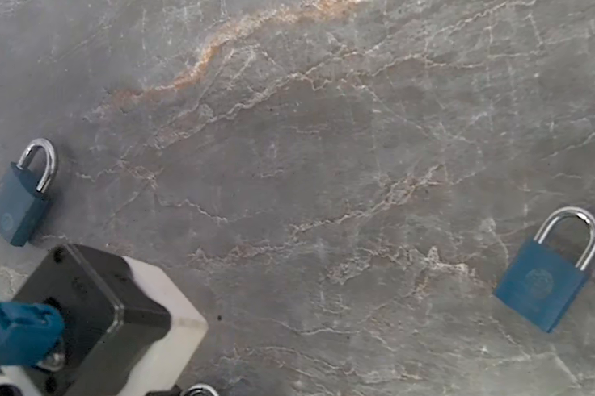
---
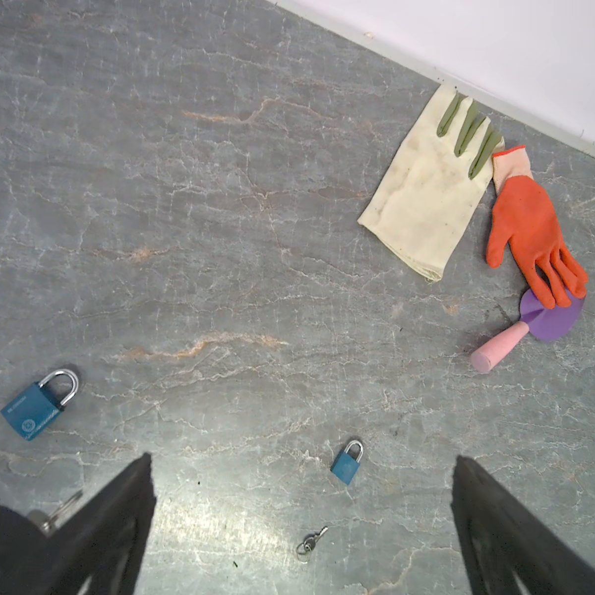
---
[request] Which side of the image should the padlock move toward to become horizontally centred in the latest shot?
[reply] right
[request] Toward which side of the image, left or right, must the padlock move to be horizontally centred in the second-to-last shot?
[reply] left
